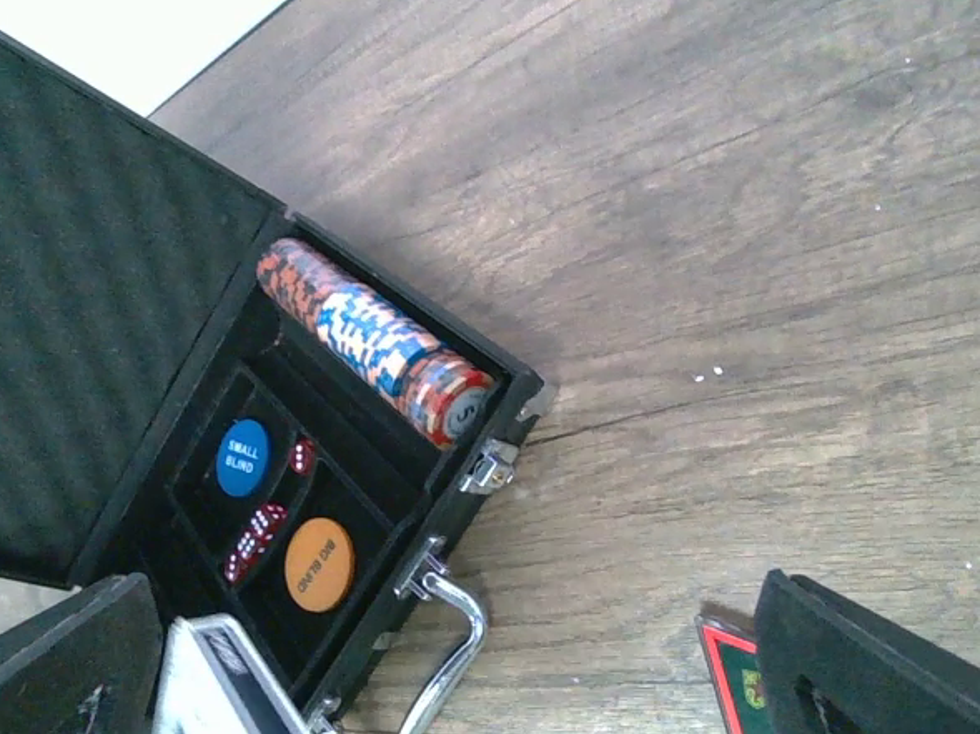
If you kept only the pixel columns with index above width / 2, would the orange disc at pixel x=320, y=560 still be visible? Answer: no
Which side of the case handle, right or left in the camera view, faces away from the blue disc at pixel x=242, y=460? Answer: right
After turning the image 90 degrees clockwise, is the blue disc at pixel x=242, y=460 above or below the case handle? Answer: above
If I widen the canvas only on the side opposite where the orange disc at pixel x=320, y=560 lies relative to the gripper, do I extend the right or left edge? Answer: right
